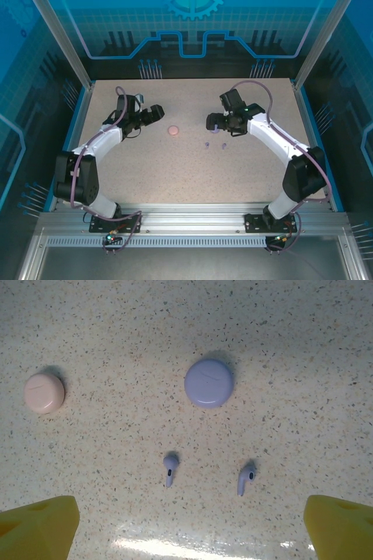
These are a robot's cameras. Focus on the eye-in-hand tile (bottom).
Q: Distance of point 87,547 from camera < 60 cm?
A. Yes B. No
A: A.
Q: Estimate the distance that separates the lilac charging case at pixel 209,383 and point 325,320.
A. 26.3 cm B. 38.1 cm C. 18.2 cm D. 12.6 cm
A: D.
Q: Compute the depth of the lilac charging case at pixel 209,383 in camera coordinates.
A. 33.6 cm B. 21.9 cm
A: B.
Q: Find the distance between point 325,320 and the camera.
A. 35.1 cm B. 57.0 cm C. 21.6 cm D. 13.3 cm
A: C.
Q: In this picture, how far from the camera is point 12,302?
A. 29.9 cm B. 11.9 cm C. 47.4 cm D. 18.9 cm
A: A.
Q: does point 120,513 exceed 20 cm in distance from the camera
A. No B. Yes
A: B.
